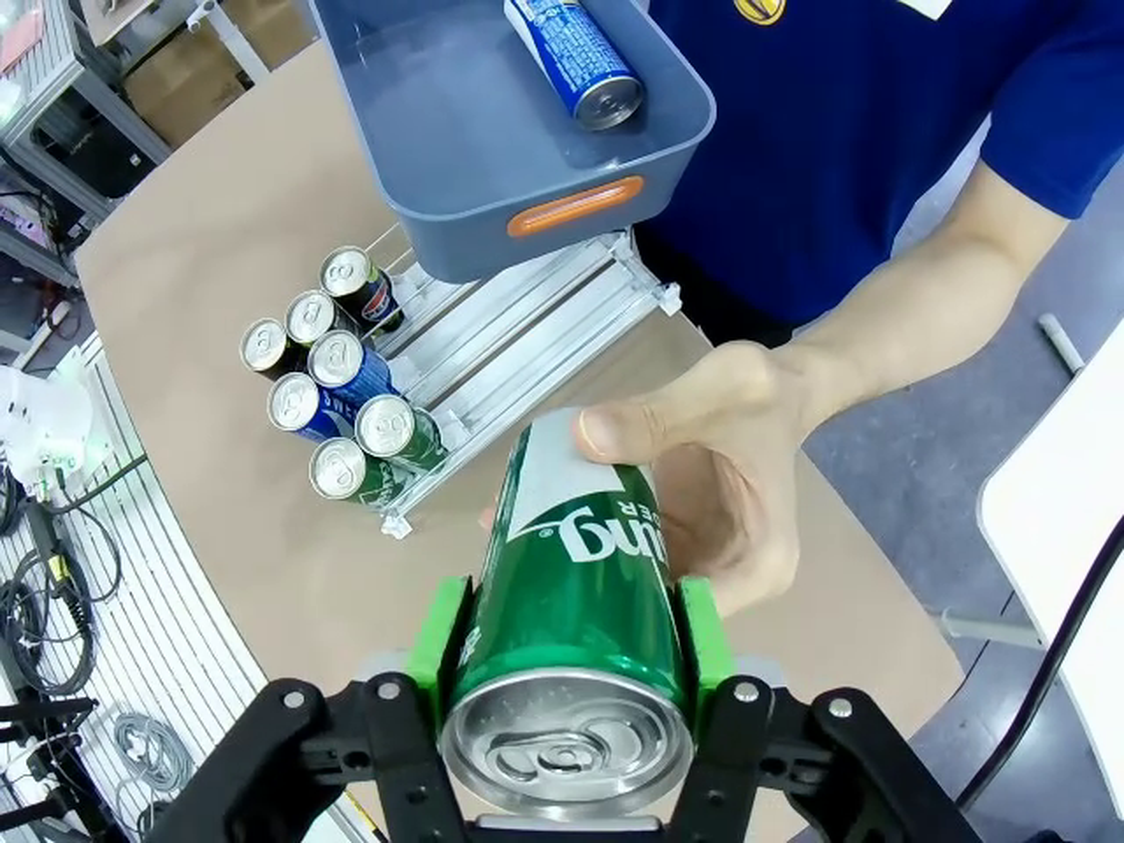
A hand sweeping in sideways from the right side of the frame would come level with which one first, the green can at (396,431) or the blue-and-white can at (583,65)?
the blue-and-white can

If the blue-and-white can at (583,65) were pulled directly toward the green can at (396,431), would it move to the right or left in the image?
left

If the items were numbered upward starting from the bottom of the picture, which of the green can at (396,431) or the blue-and-white can at (583,65) gets the smaller number?
the green can

Scanning this photo from top to bottom, which do you reach first, the blue-and-white can at (583,65) or the green can at (396,431)?
the blue-and-white can

